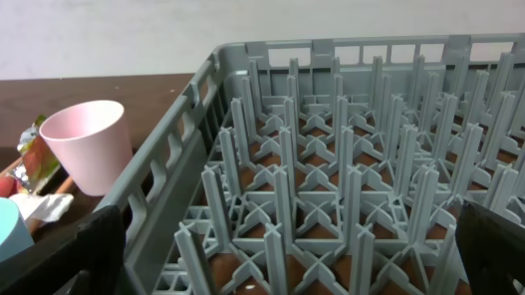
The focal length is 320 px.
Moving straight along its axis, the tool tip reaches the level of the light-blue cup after 102 mm.
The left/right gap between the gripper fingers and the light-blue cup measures 203 mm to the left.
